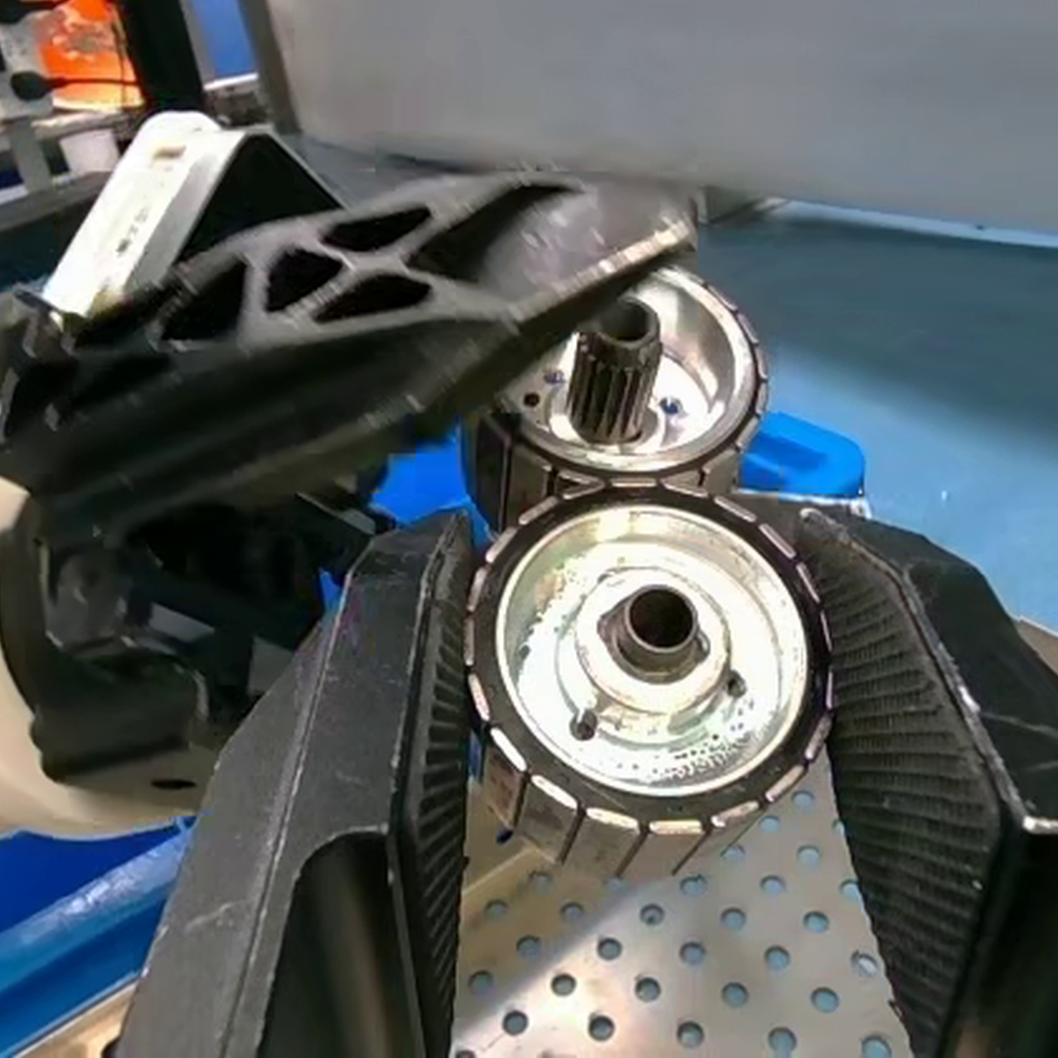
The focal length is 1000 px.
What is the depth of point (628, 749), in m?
0.083
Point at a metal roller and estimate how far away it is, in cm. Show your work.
Position in the image: (646, 648)
Edge pixels: (638, 484), (659, 874)
Size in the image = sqrt((659 - 638)**2 + (874 - 484)**2) = 391 px
Actual size ~ 3.4 cm
Distance = focal length * actual size / size in the image = 1000 * 3.4 / 391 = 8.7 cm
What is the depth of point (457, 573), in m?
0.087
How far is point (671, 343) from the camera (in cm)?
10.7
